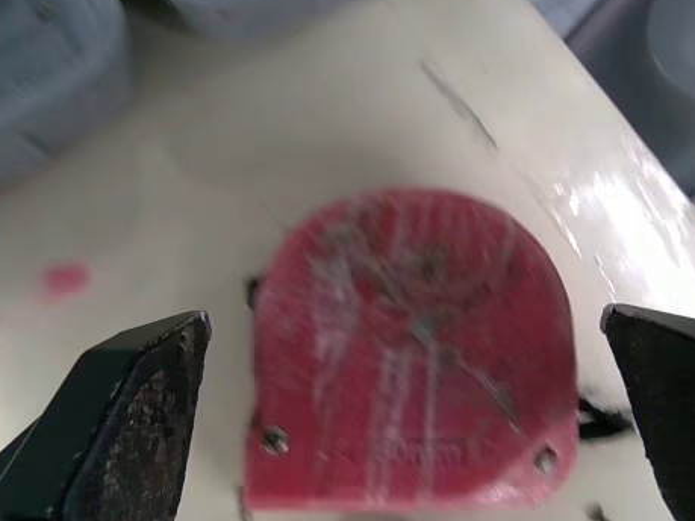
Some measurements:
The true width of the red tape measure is 5 centimeters.
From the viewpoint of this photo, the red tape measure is 10 centimeters away.
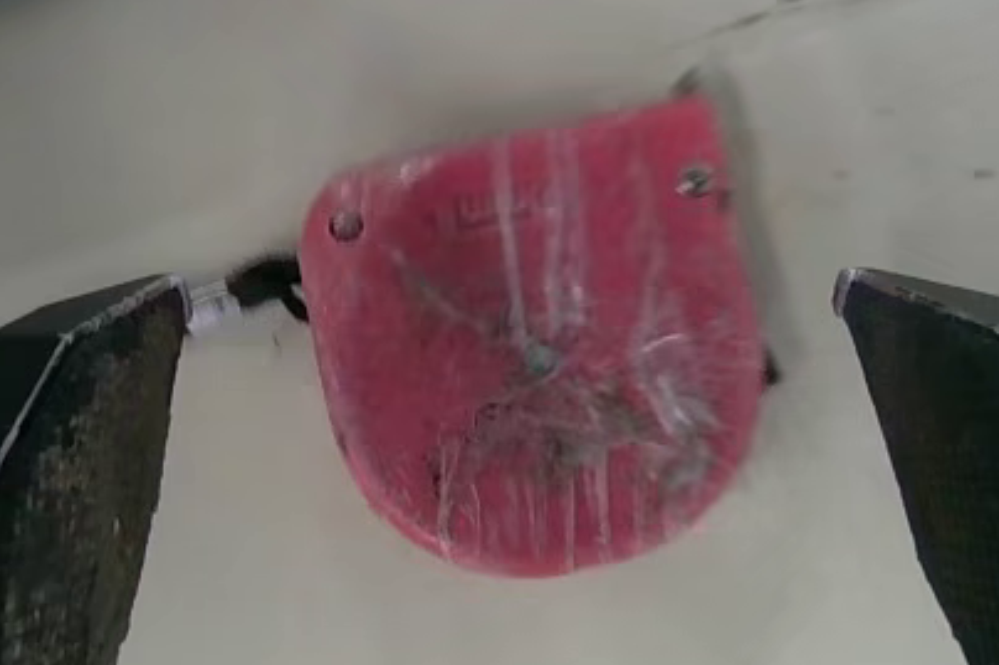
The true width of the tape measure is 5 centimeters.
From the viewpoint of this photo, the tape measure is 11 centimeters away.
